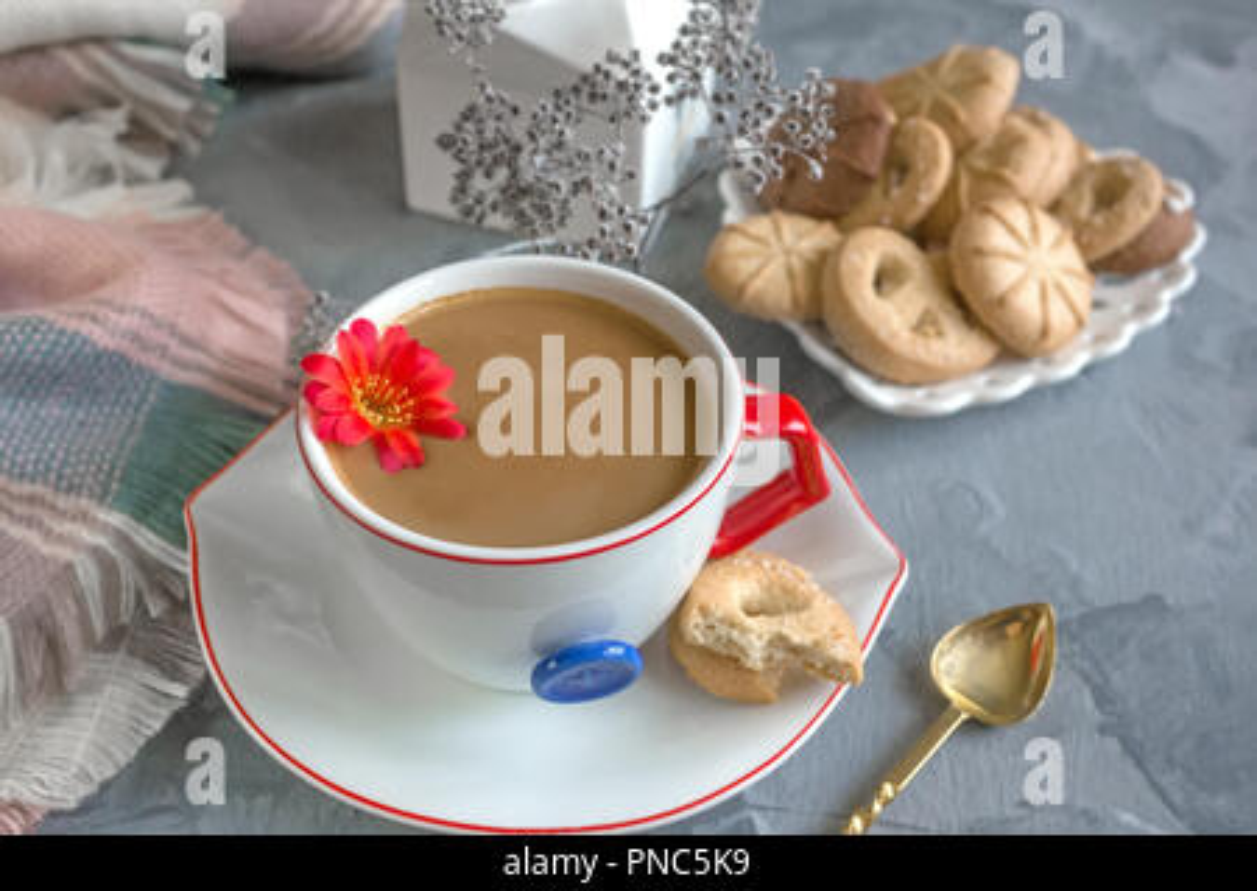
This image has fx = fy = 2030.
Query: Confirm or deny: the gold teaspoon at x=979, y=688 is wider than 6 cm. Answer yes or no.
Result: no
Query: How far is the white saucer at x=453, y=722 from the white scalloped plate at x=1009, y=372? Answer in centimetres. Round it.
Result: roughly 18 cm
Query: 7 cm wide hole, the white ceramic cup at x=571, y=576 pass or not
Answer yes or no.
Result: no
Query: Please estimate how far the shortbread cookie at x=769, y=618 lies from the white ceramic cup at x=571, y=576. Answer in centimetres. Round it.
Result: roughly 5 cm
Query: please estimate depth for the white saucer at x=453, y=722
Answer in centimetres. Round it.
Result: roughly 43 cm
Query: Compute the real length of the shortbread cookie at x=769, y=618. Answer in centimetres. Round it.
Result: roughly 4 cm
